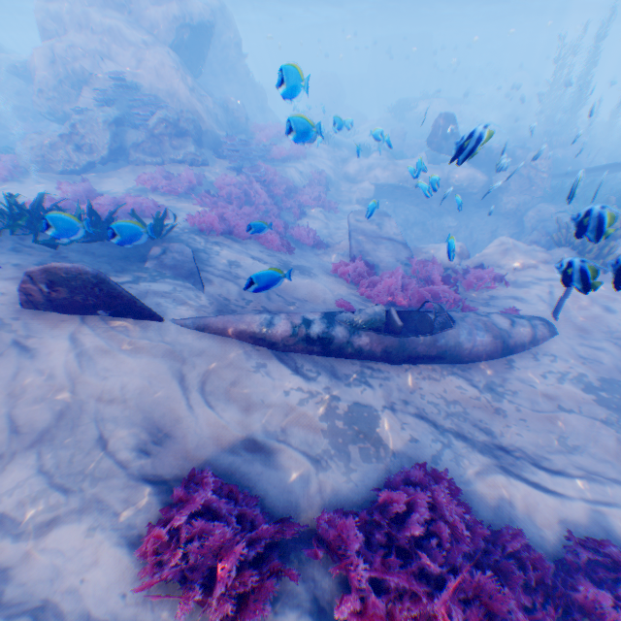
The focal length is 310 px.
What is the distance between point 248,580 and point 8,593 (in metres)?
2.18

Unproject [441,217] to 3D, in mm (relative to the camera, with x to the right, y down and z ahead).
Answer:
(7828, -5558, 18625)

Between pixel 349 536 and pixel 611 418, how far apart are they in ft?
18.2

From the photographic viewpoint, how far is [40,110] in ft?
51.3

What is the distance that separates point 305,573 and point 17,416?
153 inches

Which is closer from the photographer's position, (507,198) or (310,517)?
(310,517)

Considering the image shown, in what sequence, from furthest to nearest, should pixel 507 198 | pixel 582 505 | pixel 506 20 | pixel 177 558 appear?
pixel 506 20 → pixel 507 198 → pixel 582 505 → pixel 177 558

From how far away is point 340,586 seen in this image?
3.37m

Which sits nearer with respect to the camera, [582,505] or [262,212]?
[582,505]

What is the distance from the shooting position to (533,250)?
9.95 metres

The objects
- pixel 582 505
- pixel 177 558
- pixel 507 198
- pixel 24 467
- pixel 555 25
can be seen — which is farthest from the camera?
pixel 555 25

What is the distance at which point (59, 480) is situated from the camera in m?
3.47

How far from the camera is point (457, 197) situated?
6.89 meters

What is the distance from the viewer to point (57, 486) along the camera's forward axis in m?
3.43

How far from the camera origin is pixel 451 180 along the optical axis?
17.3 meters

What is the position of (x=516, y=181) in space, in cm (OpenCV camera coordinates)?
(1094, -682, 1647)

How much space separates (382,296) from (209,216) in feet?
18.3

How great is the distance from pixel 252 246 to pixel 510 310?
7.37 m

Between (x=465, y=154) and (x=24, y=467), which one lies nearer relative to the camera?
(x=24, y=467)

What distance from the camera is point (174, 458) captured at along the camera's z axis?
3.89 m

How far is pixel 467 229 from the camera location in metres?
17.9

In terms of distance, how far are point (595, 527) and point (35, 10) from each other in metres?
31.3

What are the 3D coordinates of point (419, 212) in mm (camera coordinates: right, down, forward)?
(7020, -6271, 19969)
